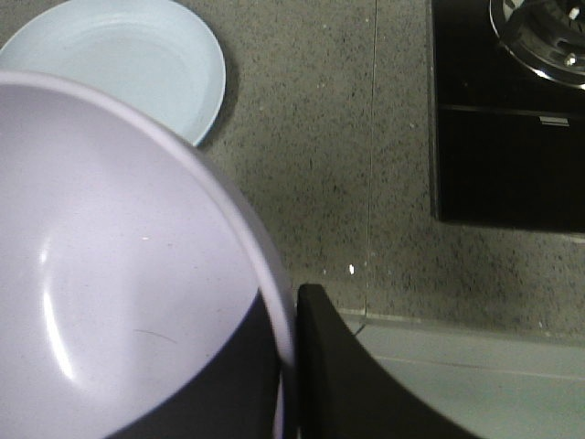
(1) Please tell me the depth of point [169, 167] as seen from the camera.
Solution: 14 cm
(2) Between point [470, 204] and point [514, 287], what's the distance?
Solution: 8 cm
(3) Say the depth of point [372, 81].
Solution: 45 cm
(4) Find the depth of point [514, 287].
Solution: 37 cm
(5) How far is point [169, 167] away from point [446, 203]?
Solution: 31 cm
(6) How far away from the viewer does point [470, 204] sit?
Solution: 39 cm
